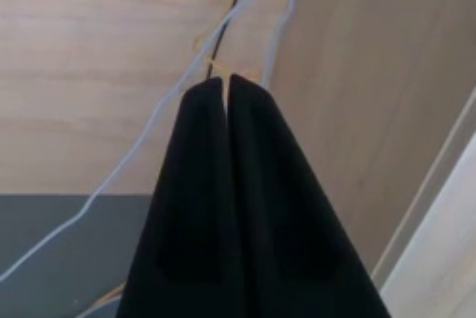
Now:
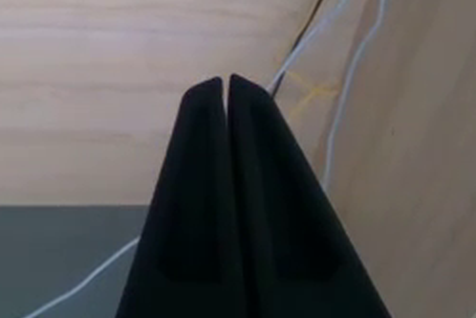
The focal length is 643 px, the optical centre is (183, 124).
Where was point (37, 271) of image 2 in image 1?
out of view
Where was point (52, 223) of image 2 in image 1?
out of view
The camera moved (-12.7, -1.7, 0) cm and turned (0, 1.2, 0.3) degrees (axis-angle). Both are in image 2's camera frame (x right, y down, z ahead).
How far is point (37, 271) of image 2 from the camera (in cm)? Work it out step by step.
In image 1: out of view, so can't triangulate
Estimated depth ≈ 110.1 cm
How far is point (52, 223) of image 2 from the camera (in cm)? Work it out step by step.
In image 1: out of view, so can't triangulate
Estimated depth ≈ 116.0 cm
